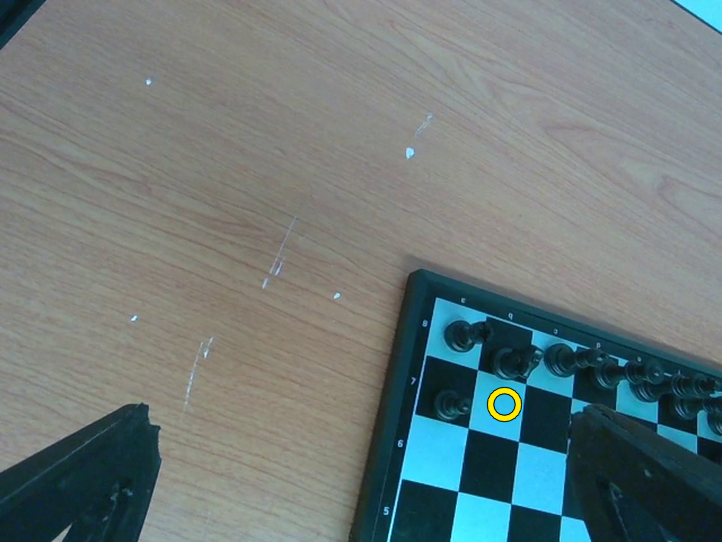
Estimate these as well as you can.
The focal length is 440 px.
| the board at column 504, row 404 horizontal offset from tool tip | 79 millimetres right |
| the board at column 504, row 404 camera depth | 243 millimetres |
